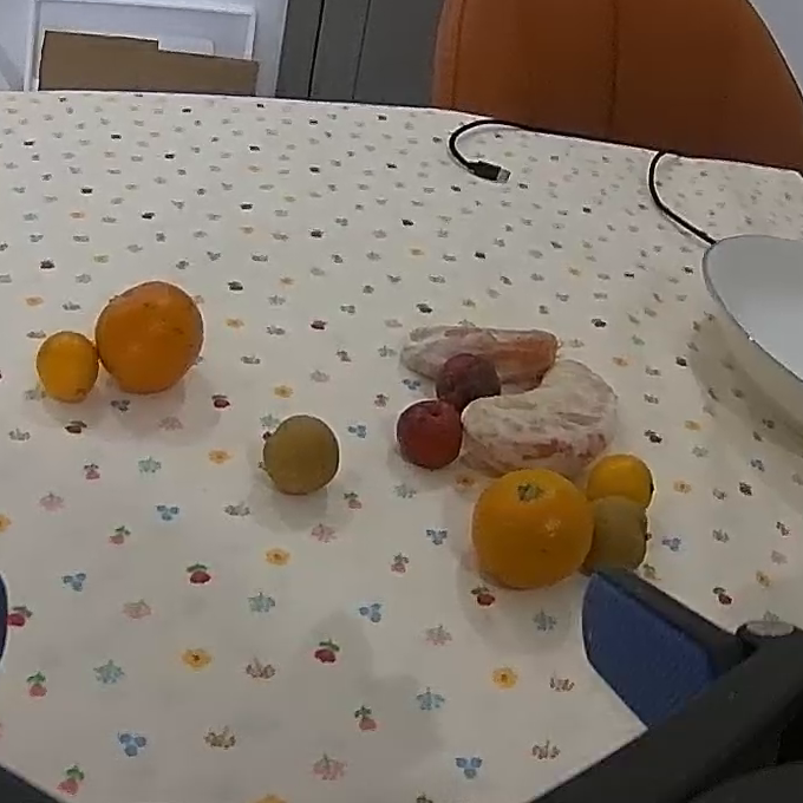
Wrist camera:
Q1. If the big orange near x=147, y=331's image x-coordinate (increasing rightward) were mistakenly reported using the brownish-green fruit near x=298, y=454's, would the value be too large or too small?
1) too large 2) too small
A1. 1

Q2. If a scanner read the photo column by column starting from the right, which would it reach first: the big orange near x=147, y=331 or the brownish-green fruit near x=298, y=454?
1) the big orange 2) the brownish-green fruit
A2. 2

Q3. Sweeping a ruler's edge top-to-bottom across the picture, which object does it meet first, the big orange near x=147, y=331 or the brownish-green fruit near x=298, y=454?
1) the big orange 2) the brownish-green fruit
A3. 1

